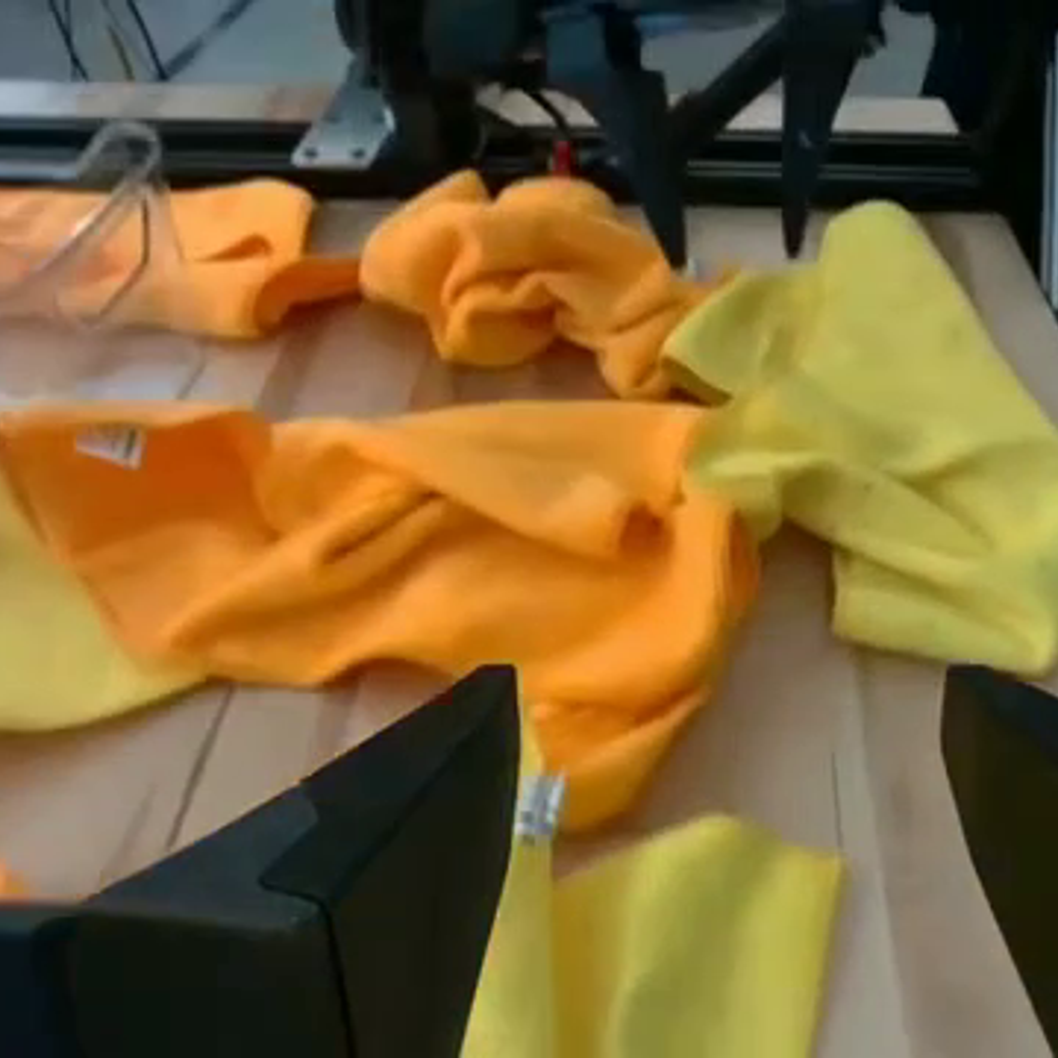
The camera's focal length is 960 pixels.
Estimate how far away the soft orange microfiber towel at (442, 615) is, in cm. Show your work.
Actual size ≈ 23.2 cm
Edges: (107, 615), (739, 615)
Size in the image = 739 - 107 = 632 px
Depth = focal length × actual size / size in the image = 960 × 23.2 / 632 = 35.2 cm
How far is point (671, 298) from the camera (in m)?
0.457
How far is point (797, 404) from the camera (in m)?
0.376
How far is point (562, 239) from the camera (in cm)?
44.3
